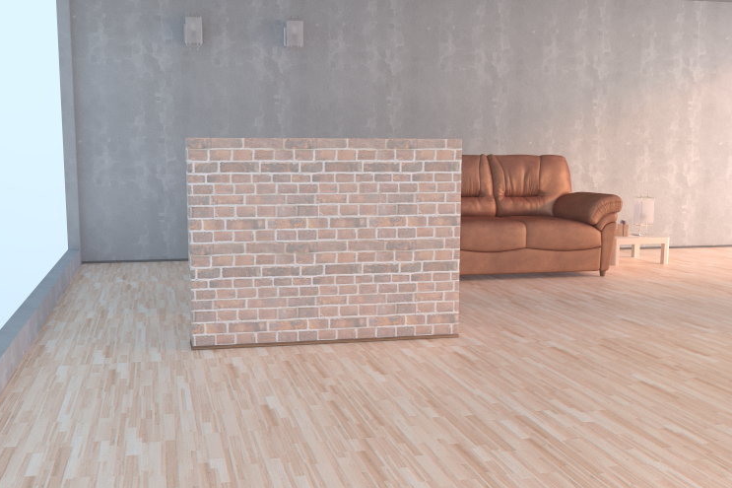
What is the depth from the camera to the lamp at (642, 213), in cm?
791.8
